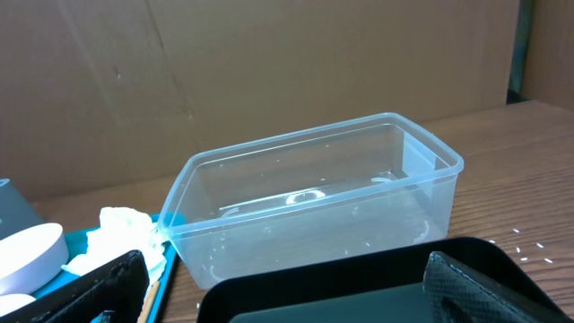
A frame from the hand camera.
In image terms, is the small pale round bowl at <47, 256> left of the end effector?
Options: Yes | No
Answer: Yes
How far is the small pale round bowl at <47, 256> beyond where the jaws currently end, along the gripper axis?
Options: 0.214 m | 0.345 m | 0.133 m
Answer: 0.214 m
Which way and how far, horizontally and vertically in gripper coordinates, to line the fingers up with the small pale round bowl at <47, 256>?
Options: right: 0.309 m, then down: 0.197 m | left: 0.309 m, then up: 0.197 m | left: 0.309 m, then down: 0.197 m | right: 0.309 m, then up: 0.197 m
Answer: left: 0.309 m, then down: 0.197 m
